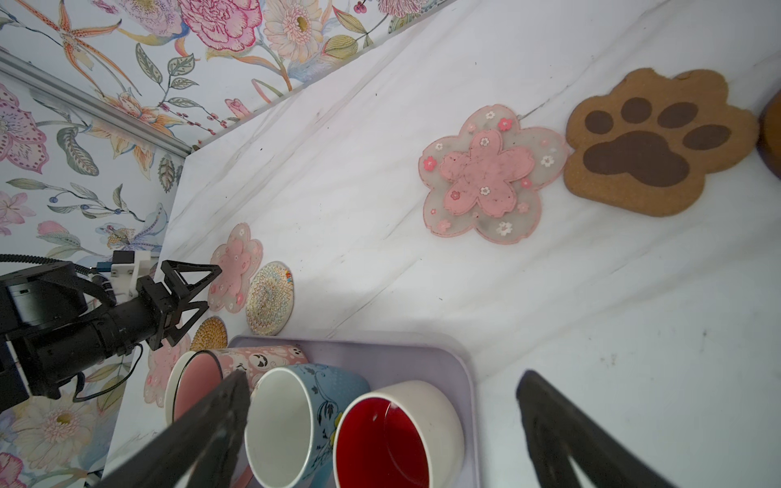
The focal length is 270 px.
I'd like to know the vertical offset, gripper frame, from my fingers' line to the paw coaster at <655, 134>. Answer in meters. Round it. Up: 0.05 m
Need the left-right offset of the translucent pink flower-shaped coaster at <486, 168> wrt the fingertips. Answer in meters. Round it. Right: 0.12 m
how much left or right till im lined up with the paw coaster at <655, 134>
Answer in meters. Round it. Right: 0.23 m
What is the depth gap between the gripper fingertips and the paw coaster at <655, 134>, along the approach direction only? Answer in meters. Round it. 0.17 m
In gripper-forward terms, how far away is the translucent pink flower-shaped coaster at <486, 168> from the tips? Answer in meters. Round it. 0.23 m
how far the red-lined white cup at <400, 432> from gripper fingers
Answer in meters. Round it. 0.21 m
vertical distance from gripper axis to the translucent pink flower-shaped coaster at <486, 168> (tool frame)? Answer in meters. Round it. Up: 0.01 m
